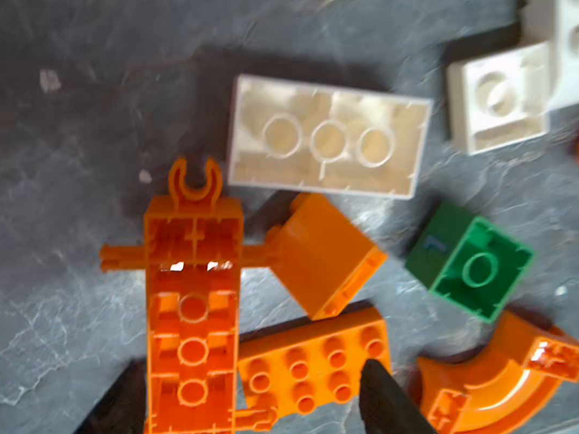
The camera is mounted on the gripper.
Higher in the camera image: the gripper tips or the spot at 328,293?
The spot at 328,293

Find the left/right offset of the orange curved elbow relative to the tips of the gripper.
11 cm right

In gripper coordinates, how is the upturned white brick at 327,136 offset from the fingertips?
2 cm right, then 4 cm up, then 5 cm forward

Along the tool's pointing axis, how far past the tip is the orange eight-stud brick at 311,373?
4 cm

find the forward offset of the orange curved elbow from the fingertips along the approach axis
4 cm

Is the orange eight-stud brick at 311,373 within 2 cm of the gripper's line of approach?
No

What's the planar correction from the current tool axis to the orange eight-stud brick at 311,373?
2 cm right, then 5 cm down

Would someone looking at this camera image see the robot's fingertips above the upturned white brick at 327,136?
No

